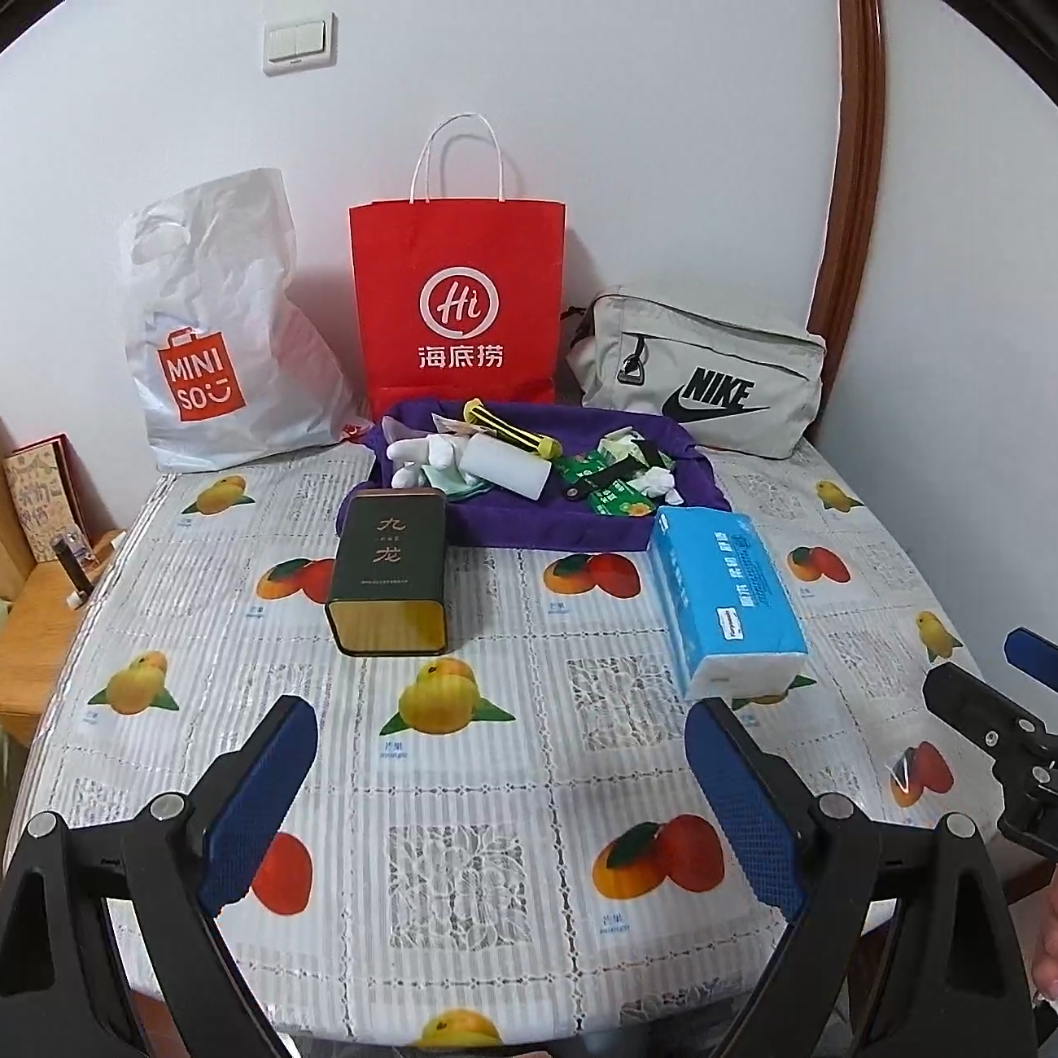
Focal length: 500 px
### If the camera moved only as far as the blue tissue pack is away, would it still fall short of the grey Nike pouch?
yes

### If the grey Nike pouch slid steadily leftward across the picture while the white glove stayed put, would their side-to-side gap shrink at first?
yes

### Which side of the white glove, left or right as the camera sees it, would you poke so that it slides closer to the grey Nike pouch?
left

### If a depth cutoff kept only the closer of the blue tissue pack and the grey Nike pouch, would the blue tissue pack be kept?
yes

